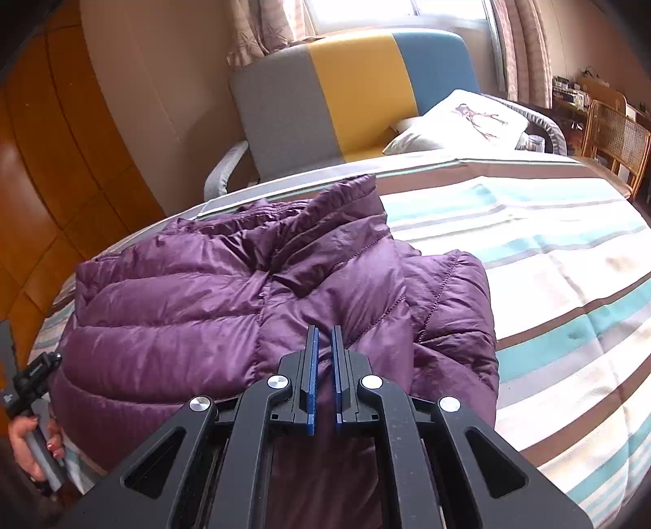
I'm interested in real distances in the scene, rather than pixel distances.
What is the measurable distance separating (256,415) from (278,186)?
385 mm

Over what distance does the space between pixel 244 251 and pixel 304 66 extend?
1006mm

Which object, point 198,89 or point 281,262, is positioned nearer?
point 281,262

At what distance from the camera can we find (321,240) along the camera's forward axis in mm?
168

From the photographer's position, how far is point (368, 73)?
0.77 metres

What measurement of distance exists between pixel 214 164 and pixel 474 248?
151.0 centimetres

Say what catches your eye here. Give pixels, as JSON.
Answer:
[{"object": "striped bedspread", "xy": [569, 285]}]

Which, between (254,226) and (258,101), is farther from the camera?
(258,101)

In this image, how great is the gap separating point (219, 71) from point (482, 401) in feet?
5.03

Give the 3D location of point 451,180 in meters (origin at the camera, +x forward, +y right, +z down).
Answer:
(0.282, 0.167, -0.123)

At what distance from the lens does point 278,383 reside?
0.247 feet

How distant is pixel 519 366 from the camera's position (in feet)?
0.40

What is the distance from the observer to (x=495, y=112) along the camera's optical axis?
0.54m

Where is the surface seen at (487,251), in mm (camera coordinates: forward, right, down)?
(194, 149, -20)

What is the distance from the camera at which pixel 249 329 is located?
134 millimetres

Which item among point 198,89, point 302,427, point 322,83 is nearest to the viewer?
point 302,427

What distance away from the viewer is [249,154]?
0.98 meters

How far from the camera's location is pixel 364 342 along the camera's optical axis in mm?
117
